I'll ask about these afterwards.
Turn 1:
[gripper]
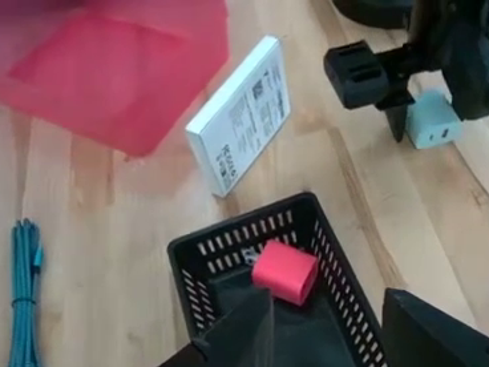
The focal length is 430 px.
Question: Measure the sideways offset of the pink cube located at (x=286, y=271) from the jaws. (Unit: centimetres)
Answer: 1.7 centimeters to the left

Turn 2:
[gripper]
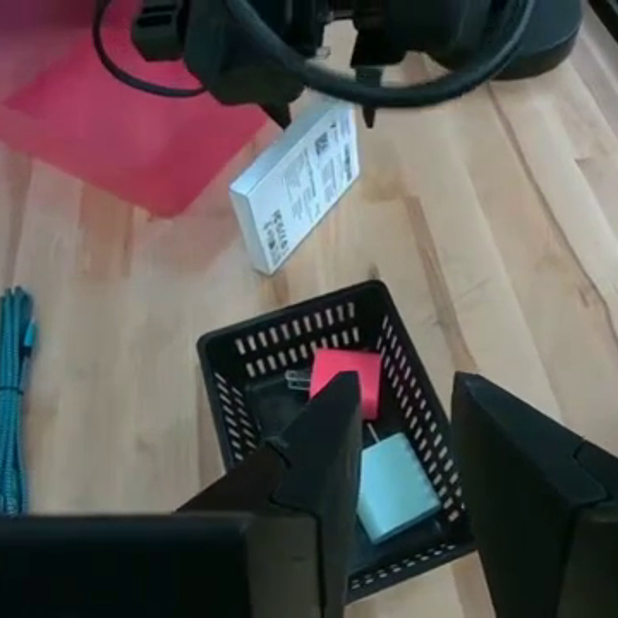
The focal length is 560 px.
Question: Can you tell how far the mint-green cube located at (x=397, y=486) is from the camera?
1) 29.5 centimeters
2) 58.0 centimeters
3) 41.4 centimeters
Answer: 1)

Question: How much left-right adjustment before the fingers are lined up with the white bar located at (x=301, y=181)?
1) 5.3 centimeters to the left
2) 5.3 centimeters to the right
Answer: 1)

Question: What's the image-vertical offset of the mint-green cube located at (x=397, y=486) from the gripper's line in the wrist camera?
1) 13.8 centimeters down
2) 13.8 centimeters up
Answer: 1)

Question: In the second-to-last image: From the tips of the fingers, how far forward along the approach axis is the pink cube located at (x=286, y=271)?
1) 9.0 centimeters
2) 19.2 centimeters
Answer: 2)

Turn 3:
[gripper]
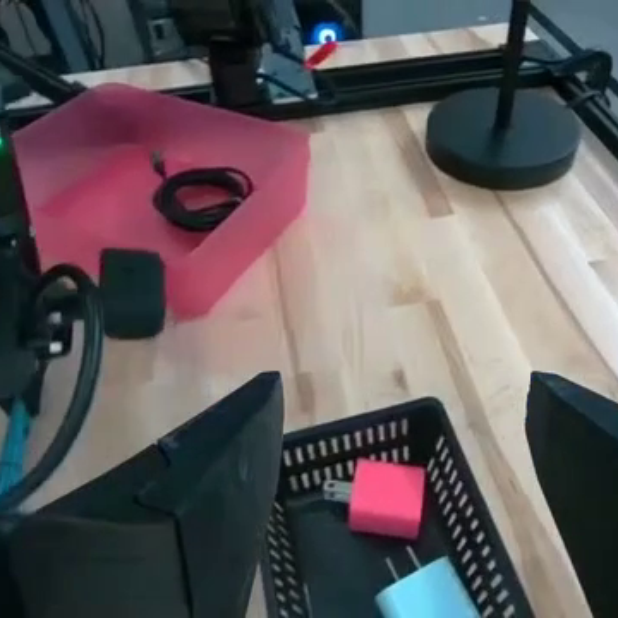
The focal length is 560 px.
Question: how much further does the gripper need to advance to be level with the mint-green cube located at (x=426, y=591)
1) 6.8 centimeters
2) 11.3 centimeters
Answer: 2)

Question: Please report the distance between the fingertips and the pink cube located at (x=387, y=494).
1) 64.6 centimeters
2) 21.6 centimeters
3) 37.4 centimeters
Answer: 2)

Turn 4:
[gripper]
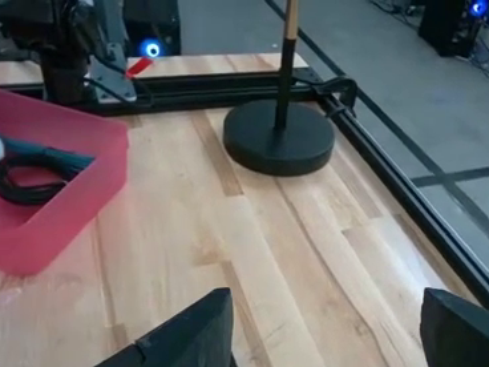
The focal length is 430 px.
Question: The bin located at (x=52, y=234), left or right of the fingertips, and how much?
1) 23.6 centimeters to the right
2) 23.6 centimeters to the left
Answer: 2)

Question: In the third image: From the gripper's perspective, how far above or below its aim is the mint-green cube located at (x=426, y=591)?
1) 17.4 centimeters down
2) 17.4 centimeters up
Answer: 1)

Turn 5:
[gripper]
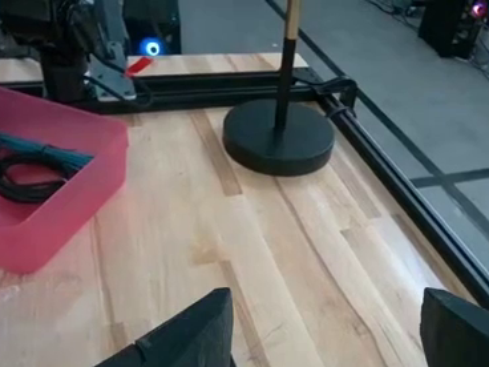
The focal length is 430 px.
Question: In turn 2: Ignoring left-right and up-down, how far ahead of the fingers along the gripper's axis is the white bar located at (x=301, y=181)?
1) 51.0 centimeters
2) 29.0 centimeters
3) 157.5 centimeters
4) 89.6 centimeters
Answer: 2)

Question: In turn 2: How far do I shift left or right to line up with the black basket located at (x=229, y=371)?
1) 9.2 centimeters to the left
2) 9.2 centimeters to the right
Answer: 1)

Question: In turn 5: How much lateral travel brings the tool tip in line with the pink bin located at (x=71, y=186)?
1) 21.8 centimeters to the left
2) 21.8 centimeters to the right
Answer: 1)

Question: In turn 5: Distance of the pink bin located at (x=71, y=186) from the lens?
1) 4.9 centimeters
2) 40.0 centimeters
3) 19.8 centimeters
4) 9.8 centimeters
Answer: 2)

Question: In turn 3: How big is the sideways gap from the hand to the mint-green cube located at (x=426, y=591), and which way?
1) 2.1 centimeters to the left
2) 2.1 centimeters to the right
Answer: 2)

